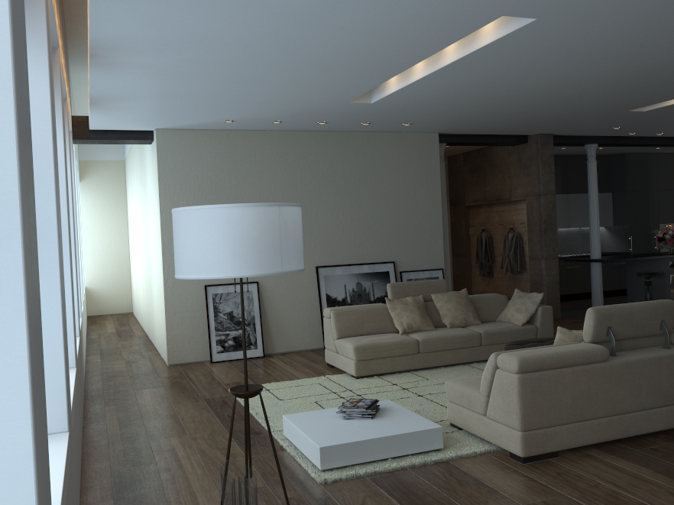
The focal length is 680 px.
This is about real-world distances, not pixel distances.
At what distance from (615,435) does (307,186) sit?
5.62 metres

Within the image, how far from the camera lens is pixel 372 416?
5009 mm

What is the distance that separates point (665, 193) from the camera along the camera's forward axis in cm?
1436

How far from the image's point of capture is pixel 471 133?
10.2m

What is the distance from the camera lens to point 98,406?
21.9ft

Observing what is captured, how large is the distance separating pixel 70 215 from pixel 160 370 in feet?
8.28

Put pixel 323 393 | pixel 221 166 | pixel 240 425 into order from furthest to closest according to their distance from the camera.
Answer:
pixel 221 166 > pixel 323 393 > pixel 240 425

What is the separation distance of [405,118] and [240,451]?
5068 mm

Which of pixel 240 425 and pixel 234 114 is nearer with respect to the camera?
pixel 240 425

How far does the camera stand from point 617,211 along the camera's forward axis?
46.9ft

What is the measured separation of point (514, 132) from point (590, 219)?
2382 millimetres

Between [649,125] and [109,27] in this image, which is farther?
[649,125]

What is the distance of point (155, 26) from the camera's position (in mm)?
4543

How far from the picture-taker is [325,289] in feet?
30.5

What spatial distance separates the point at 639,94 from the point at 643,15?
3203mm

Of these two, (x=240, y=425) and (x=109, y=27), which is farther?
(x=240, y=425)

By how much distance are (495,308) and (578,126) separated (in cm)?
341

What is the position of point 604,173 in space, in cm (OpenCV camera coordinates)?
(571, -168, 1431)

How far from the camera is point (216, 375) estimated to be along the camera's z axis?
25.8 ft

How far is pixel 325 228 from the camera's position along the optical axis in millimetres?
9351

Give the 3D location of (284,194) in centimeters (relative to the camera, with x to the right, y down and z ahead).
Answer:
(-70, -78, 915)

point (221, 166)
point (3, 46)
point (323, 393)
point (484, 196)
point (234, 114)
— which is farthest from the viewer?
point (484, 196)

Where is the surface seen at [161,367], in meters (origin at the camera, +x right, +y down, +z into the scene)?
(-2.20, 1.44, 8.60)
